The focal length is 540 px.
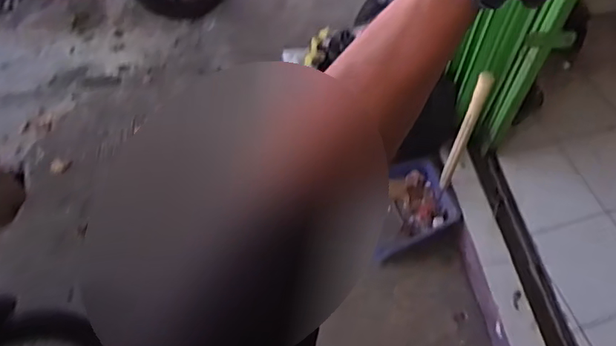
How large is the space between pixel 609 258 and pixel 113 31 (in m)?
2.084

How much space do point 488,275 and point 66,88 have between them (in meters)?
1.904

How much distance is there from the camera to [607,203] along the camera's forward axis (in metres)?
1.724

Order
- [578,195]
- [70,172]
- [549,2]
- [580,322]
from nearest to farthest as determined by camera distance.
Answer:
[549,2] < [580,322] < [578,195] < [70,172]

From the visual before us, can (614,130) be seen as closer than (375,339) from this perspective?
No

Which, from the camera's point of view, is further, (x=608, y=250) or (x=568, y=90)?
(x=568, y=90)

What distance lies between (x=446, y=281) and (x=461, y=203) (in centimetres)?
25.3

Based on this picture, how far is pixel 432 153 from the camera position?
1795mm

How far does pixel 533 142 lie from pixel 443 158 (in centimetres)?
32.1

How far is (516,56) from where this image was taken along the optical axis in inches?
60.03

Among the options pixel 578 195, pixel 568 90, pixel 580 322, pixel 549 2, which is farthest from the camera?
pixel 568 90

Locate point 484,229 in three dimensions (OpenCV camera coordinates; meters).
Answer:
(0.543, 0.175, 1.669)

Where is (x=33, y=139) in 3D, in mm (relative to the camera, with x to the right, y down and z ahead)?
(-1165, -140, 2295)

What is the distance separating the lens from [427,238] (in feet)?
5.777

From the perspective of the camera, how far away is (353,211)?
5.493 feet

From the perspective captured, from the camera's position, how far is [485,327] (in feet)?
5.214

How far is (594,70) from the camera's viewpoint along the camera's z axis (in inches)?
81.82

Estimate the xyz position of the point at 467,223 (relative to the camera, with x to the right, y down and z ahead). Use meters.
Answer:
(0.503, 0.158, 1.703)

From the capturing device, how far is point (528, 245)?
1.649 metres

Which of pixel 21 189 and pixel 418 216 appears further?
pixel 21 189

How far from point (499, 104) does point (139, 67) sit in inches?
58.67

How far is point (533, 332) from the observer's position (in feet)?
4.921

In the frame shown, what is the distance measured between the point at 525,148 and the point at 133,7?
1.700m
